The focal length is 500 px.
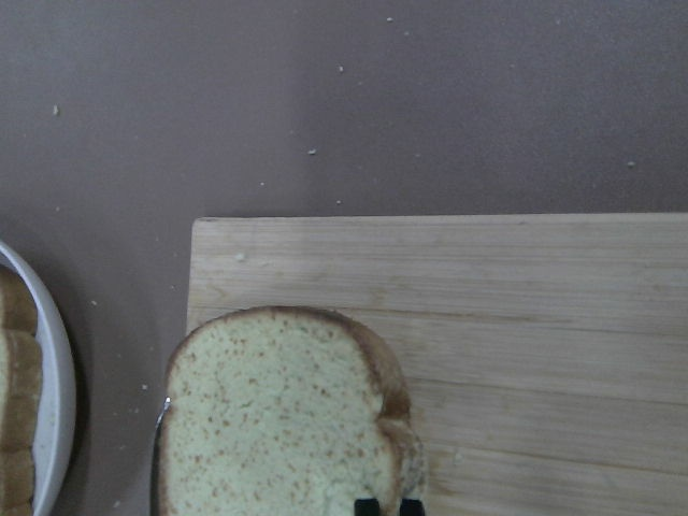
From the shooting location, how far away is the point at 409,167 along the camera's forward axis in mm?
229

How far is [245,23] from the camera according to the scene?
0.885ft

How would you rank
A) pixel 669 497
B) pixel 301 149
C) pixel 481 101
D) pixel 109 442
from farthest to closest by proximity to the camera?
1. pixel 109 442
2. pixel 301 149
3. pixel 481 101
4. pixel 669 497

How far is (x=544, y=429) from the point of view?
0.582 feet

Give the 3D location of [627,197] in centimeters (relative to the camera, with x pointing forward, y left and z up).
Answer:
(19.5, -11.0, 2.3)

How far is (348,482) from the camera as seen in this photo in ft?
0.511

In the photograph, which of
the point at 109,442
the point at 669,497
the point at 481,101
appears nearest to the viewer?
the point at 669,497

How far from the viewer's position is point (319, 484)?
15.9cm

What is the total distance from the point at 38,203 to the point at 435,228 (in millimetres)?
259

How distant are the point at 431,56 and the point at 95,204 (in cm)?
21.0

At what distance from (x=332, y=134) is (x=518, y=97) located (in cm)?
8.7

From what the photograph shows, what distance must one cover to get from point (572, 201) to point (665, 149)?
0.126 feet

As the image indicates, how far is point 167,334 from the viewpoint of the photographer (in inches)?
10.54

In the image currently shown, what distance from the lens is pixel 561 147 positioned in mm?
205

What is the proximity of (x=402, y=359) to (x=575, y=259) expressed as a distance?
0.075m

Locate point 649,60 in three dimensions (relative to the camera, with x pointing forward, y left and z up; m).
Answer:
(0.197, -0.121, 0.078)

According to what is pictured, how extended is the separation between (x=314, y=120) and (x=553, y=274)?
136mm

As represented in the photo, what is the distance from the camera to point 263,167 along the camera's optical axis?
0.843 ft

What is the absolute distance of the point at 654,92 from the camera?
0.640 ft

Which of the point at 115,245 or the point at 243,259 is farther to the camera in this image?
the point at 115,245

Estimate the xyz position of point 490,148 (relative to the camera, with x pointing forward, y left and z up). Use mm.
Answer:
(216, -63, 47)

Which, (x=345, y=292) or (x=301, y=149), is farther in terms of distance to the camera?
(x=301, y=149)

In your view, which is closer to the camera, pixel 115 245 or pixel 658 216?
pixel 658 216
